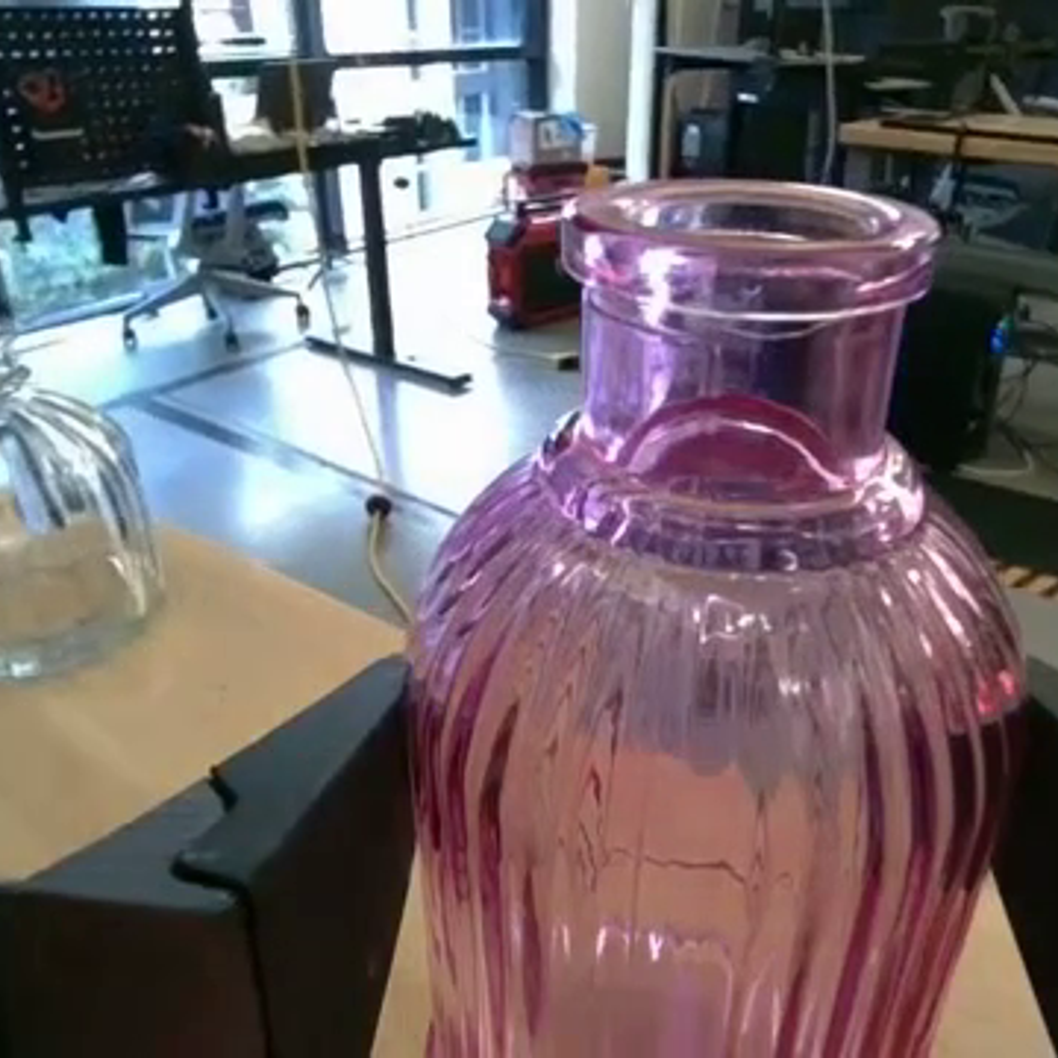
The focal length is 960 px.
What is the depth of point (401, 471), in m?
2.595
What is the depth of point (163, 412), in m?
2.893
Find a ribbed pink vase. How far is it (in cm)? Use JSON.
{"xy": [718, 689], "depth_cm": 7.8}
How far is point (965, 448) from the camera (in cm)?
260.4
